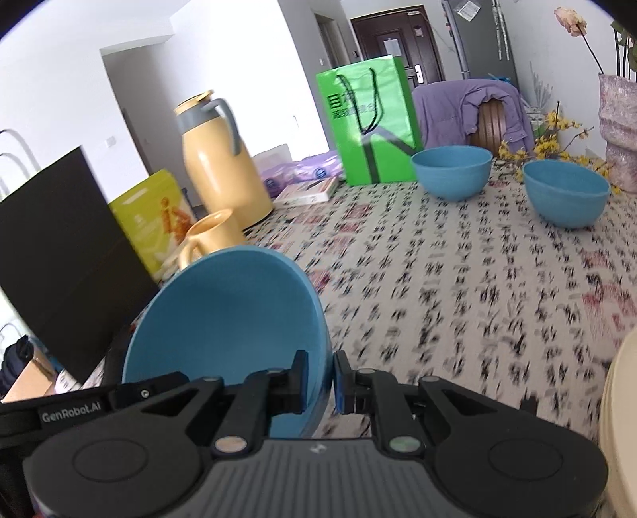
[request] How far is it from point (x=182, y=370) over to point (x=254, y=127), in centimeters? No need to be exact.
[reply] Around 319cm.
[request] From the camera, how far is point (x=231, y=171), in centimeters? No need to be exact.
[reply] It's 55cm away.
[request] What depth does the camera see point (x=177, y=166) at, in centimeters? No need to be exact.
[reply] Approximately 350cm.
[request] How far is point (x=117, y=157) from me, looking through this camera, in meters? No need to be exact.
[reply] About 2.06m.
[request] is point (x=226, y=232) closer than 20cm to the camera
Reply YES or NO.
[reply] NO
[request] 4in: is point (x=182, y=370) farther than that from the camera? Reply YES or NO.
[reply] YES
